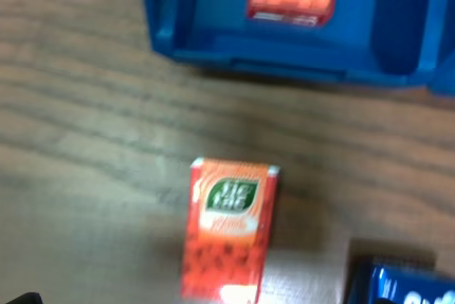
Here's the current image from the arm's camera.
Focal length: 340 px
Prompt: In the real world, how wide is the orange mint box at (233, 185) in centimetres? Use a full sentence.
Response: The orange mint box at (233, 185) has a width of 3.7 centimeters.

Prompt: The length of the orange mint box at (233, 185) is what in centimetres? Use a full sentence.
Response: From one end to the other, the orange mint box at (233, 185) is roughly 6.4 centimeters.

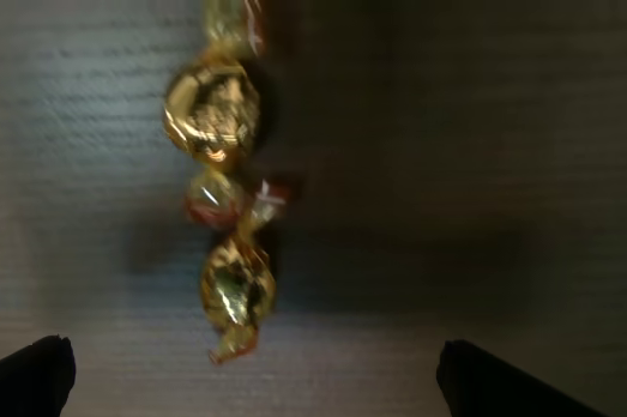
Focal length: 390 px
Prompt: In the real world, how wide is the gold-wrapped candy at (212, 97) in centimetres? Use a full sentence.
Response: The gold-wrapped candy at (212, 97) has a width of 2.3 centimeters.

